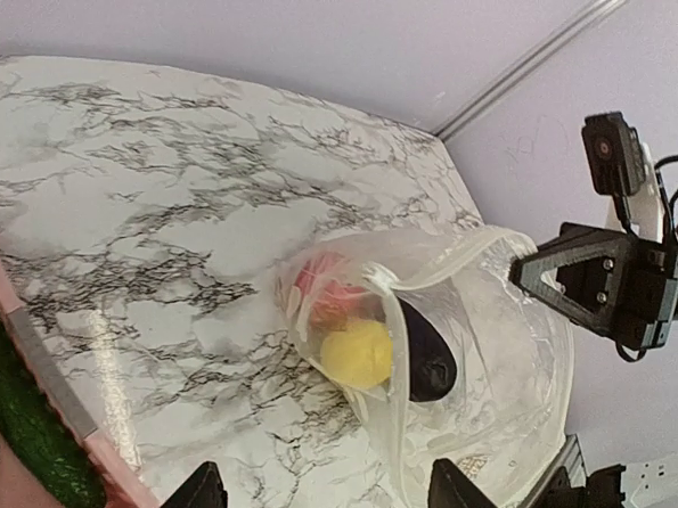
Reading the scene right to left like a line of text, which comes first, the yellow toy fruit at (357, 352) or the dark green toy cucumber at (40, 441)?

The yellow toy fruit.

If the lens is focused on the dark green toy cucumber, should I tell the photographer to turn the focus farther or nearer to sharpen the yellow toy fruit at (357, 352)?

Farther.

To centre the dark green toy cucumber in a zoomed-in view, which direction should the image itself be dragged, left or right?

Right.

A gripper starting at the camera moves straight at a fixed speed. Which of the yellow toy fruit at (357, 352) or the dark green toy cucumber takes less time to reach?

The dark green toy cucumber.

